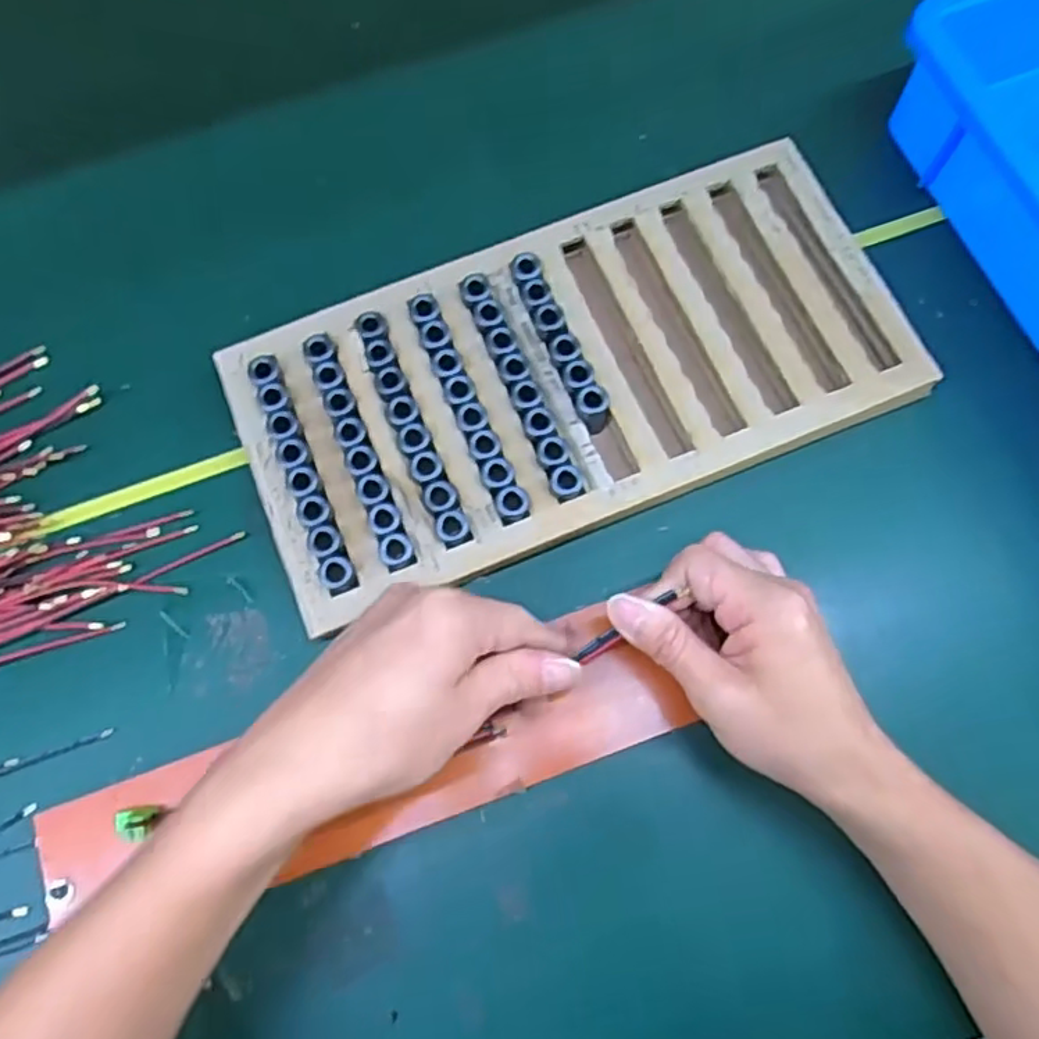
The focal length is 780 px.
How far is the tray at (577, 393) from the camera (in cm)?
43.8
